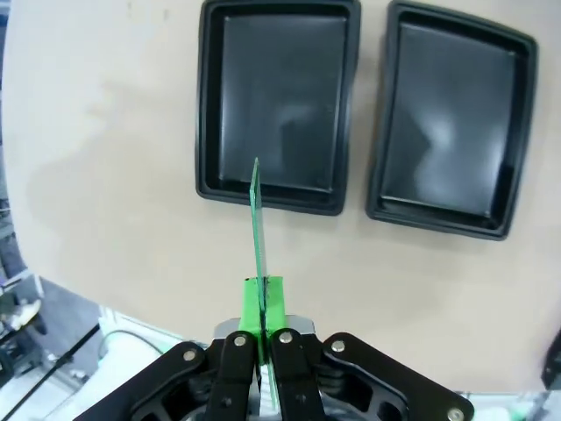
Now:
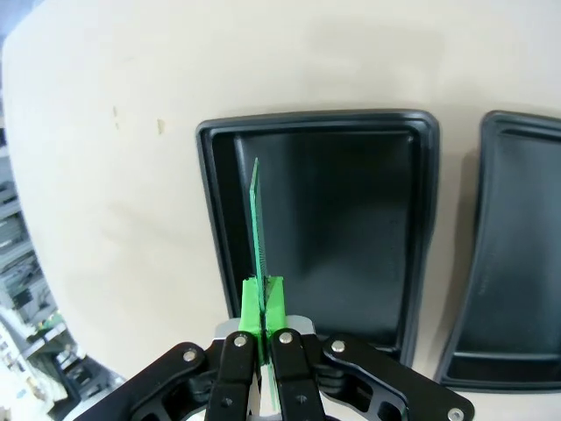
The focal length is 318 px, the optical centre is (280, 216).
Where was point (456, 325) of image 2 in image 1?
[380, 146]
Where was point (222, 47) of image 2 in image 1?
out of view
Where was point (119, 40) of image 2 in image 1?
out of view
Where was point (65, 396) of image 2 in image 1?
[1, 368]
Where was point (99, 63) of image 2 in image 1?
out of view
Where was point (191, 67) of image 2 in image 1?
out of view
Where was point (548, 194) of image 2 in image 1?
[444, 65]
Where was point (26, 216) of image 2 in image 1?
[4, 117]
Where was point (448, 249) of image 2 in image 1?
[371, 100]
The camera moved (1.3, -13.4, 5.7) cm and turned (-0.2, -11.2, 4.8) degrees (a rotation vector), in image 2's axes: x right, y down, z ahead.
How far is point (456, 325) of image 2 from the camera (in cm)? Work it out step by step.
Match in image 1: (380, 146)
Lens distortion: too large to triangulate
Depth by eye ≈ 16.7 cm
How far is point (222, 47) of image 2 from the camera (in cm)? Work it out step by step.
Match in image 1: out of view, so can't triangulate
Depth by eye ≈ 19.2 cm
